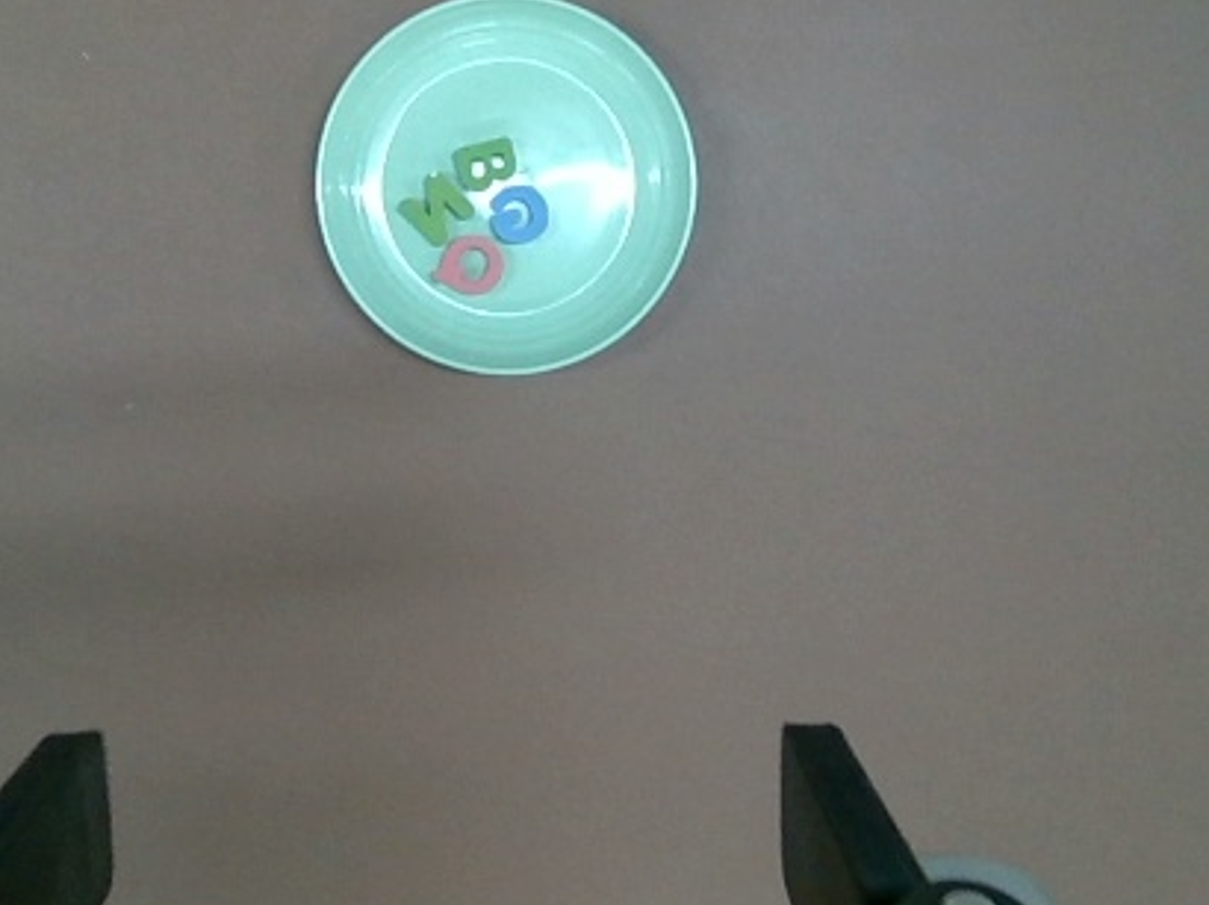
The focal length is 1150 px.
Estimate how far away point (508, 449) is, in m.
0.625
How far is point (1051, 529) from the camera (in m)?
0.627
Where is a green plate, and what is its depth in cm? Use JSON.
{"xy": [502, 157], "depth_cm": 60.9}
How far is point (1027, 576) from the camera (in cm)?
62.8
